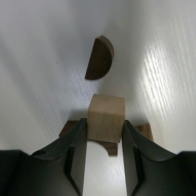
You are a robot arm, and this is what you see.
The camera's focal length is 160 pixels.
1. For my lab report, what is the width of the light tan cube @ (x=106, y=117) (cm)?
3.0
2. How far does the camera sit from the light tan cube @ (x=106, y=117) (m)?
0.131
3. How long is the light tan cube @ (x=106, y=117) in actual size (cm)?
4.2
